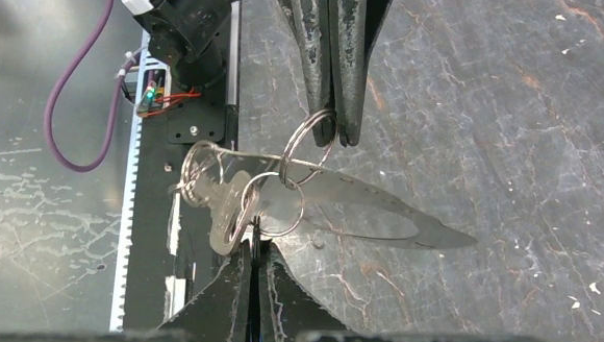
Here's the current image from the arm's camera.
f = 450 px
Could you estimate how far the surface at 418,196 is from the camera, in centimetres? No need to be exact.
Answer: It's about 49cm away.
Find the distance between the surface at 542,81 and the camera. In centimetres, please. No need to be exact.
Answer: Depth: 53cm.
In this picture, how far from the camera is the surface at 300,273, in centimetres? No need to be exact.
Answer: 46cm or so.
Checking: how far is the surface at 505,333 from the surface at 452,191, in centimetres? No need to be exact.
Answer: Approximately 15cm.
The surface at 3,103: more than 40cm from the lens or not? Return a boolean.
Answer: True
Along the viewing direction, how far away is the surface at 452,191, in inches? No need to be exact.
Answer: About 19in.
